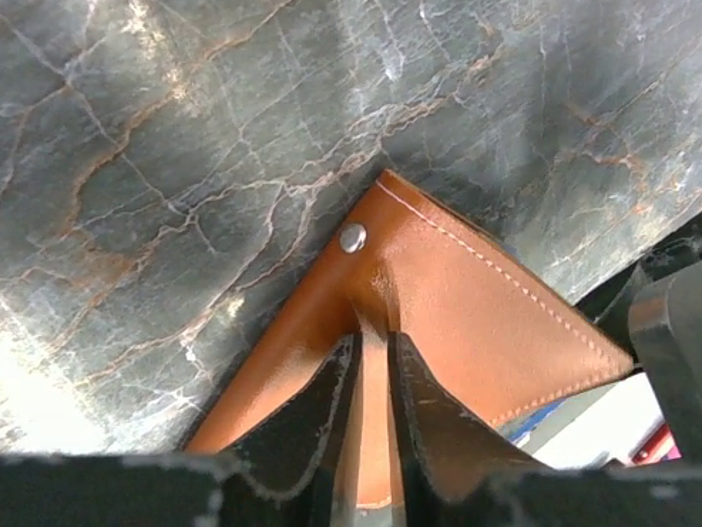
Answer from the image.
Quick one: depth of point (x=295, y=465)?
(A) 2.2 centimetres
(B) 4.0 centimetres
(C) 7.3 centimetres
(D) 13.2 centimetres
C
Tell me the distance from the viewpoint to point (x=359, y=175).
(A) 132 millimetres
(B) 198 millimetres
A
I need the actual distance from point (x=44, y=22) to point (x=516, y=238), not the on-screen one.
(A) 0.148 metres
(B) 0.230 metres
A
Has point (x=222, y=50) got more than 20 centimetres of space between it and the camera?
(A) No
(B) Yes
A
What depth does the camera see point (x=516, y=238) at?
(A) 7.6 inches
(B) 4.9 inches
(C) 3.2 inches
A
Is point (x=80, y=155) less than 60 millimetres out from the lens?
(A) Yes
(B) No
B
